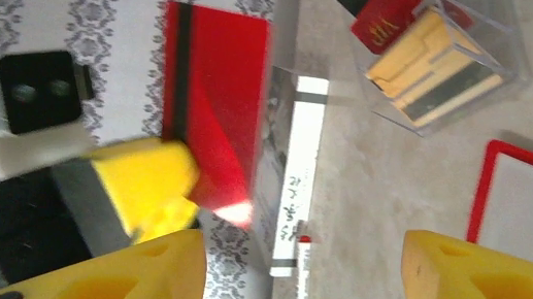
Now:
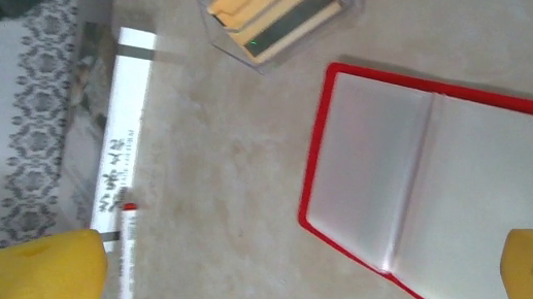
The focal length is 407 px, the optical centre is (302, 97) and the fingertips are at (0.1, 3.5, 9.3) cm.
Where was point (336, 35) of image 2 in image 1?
[499, 106]
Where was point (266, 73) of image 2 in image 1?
[426, 136]
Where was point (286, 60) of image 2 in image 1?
[445, 125]
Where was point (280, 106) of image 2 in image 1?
[440, 174]
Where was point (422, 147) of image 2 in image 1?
out of view
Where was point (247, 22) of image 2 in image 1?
[402, 91]
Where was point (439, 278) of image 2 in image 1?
out of view
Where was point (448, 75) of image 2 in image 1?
out of view
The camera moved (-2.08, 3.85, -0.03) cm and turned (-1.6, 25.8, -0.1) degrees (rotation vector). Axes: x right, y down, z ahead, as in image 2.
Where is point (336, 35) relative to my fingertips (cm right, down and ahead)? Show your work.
In image 1: (499, 106)
Lens distortion: small
Corrected for the turn = (499, 106) rotated by (1.6, -25.8, 0.1) degrees = (302, 94)
Parallax in y = 94 − 35 = 59 px
Pixels from centre = 94 − 97 = -3 px
Depth = (focal length × move down − pixels from centre × move ahead) / parallax = (407 × 3.85 − (-3) × (-0.03)) / 59 = (1566.95 − 0.09) / 59 = 1566.86 / 59 = 26.6 cm
Right of the camera = (x − centre x) × depth / focal length = (336 − 302) × 26.6 / 407 = 2.2 cm
Down from the camera = (y − centre y) × depth / focal length = (35 − 97) × 26.6 / 407 = -4.1 cm
From the fingertips = (right, down, depth) − fingertips = (2.2, -4.1, 26.6) − (0.1, 3.5, 9.3) = (2.1, -7.6, 17.3) cm
Between the fingers? no
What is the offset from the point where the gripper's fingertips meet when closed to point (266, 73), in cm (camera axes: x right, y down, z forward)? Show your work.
In image 1: (426, 136)
Lens distortion: small
Corrected for the turn = (426, 136) rotated by (1.6, -25.8, 0.1) degrees = (238, 123)
Parallax in y = 123 − 73 = 50 px
Pixels from centre = 123 − 97 = 26 px
Depth = (focal length × move down − pixels from centre × move ahead) / parallax = (407 × 3.85 − 26 × (-0.03)) / 50 = (1566.95 − (-0.78)) / 50 = 1567.73 / 50 = 31.4 cm
Right of the camera = (x − centre x) × depth / focal length = (266 − 302) × 31.4 / 407 = -2.8 cm
Down from the camera = (y − centre y) × depth / focal length = (73 − 97) × 31.4 / 407 = -1.9 cm
From the fingertips = (right, down, depth) − fingertips = (-2.8, -1.9, 31.4) − (0.1, 3.5, 9.3) = (-2.9, -5.4, 22.1) cm
Between the fingers? no
